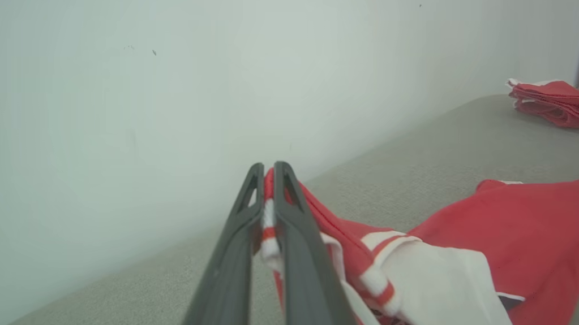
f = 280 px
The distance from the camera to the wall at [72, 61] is 38 centimetres.
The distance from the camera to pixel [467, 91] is 82 centimetres.
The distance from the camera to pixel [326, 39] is 57 centimetres.
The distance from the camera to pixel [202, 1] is 44 centimetres.
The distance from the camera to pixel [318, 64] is 58 centimetres.
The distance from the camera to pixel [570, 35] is 99 centimetres.
